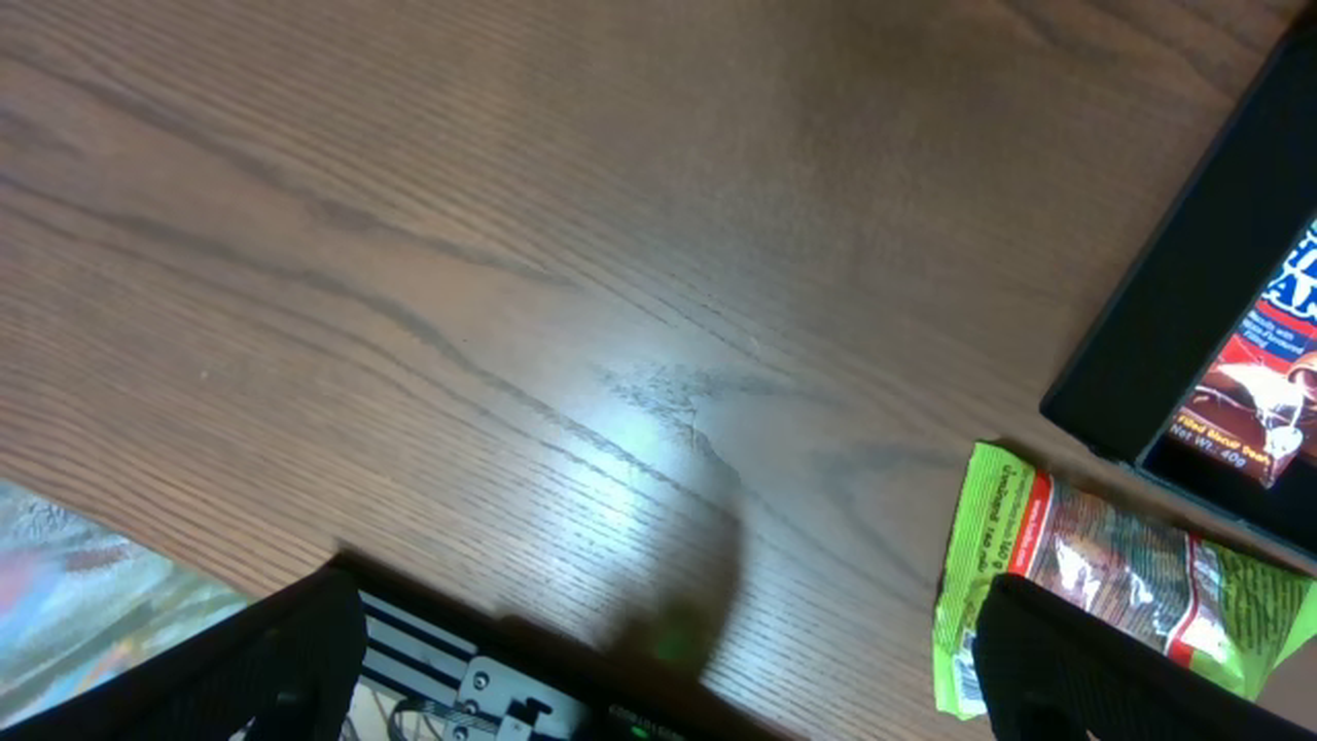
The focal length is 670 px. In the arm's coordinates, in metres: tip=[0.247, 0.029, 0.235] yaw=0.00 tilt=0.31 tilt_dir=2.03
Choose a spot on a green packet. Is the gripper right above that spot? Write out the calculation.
Green packet: at (1215, 606)
Going straight down, the gripper lands at: (729, 351)
Error right in the picture ≈ 0.218 m
Error up in the picture ≈ -0.101 m
Picture right, in the arm's axes = (cos(yaw), sin(yaw)) = (cos(0.00), sin(0.00)) = (1.000, 0.000)
Picture up, in the arm's axes = (-sin(yaw), cos(yaw)) = (0.000, 1.000)
Move = error right × picture right + error up × picture up = 0.218 × (1.000, 0.000) + (-0.101) × (0.000, 1.000) = (0.218, -0.101) m
New position = tip + move = (0.247, 0.029) + (0.218, -0.101) = (0.465, -0.072) m
Length of the move = √(0.218² + (-0.101)²) = 0.240 m
Lined up (within 0.02 m)? 0.240 ≥ 0.02, so no
